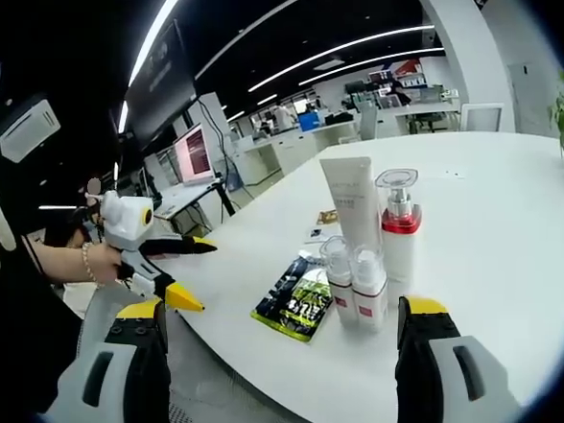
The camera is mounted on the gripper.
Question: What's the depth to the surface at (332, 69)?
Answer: ~465.1 centimeters

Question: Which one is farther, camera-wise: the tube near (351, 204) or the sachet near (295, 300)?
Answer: The sachet

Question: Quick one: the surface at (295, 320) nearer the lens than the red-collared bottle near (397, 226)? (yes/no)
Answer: No

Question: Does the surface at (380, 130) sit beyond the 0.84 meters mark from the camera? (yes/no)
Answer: Yes

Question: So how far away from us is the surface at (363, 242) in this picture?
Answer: ~20.6 centimeters

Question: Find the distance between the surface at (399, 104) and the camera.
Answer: ~263.4 centimeters

